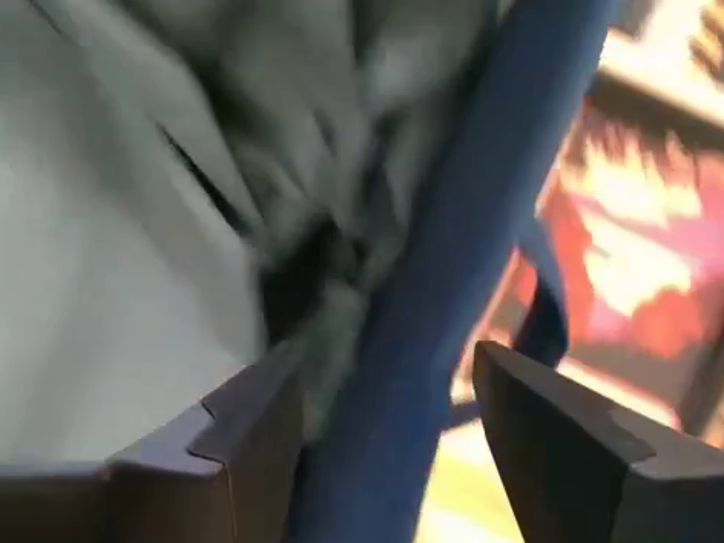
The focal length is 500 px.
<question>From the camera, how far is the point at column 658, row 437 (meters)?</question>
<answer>0.065 meters</answer>
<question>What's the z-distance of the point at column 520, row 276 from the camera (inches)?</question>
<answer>14.2 inches</answer>
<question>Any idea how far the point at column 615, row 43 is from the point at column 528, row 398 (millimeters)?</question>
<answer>358 millimeters</answer>
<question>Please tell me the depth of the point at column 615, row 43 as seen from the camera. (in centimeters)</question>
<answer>35.3 centimeters</answer>
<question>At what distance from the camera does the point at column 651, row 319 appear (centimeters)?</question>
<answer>36.6 centimeters</answer>
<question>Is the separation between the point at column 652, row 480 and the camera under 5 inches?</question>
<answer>yes</answer>
